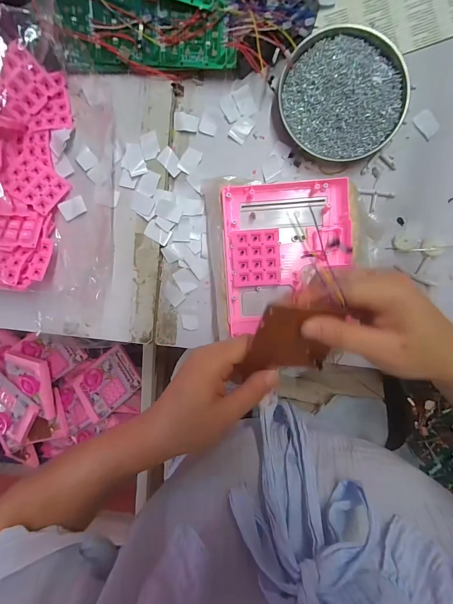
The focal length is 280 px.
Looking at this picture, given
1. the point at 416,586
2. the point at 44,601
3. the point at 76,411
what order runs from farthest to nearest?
the point at 76,411 > the point at 44,601 > the point at 416,586

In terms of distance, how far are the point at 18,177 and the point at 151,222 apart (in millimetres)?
153

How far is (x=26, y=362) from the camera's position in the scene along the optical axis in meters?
0.685

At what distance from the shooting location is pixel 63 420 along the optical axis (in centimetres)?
75.1

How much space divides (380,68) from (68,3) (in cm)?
34.1

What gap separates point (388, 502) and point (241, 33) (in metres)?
0.466

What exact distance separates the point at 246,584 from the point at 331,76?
18.01 inches

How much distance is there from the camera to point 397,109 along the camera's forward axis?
30.3cm

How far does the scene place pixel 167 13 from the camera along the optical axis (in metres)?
0.291

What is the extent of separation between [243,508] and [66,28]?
493 mm

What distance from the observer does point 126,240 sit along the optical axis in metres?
0.338

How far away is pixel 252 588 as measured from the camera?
0.575ft

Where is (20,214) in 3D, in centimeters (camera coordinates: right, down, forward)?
(-22.3, -9.5, 30.5)

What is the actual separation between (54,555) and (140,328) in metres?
0.211

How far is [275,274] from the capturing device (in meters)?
0.305

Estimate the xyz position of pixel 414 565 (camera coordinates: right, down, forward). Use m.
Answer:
(0.125, 0.174, 0.186)

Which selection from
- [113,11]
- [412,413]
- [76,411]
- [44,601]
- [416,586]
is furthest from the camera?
[76,411]

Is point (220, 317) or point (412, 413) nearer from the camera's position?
point (220, 317)

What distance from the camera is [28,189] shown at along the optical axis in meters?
0.314

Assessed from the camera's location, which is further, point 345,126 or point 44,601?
point 345,126

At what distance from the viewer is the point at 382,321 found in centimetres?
19.5

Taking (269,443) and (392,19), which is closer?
(269,443)

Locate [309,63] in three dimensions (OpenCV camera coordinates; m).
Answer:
(0.091, -0.262, 0.308)
